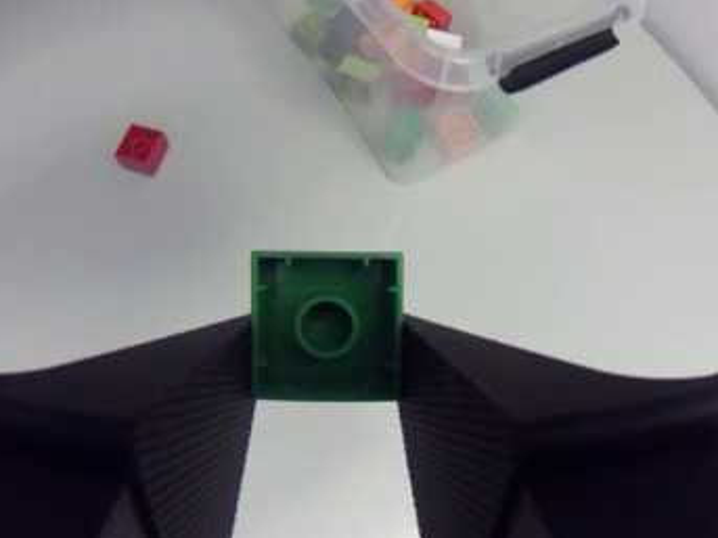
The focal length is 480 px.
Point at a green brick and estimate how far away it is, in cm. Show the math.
Location: (325, 319)
Edges: (326, 254), (326, 400)
Size in pixels = 400 - 254 = 146 px
Actual size ≈ 3.2 cm
Depth = focal length · actual size / size in pixels = 480 · 3.2 / 146 = 10.5 cm
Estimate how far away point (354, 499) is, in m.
0.270
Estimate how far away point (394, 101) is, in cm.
28.3
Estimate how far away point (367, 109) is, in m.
0.340
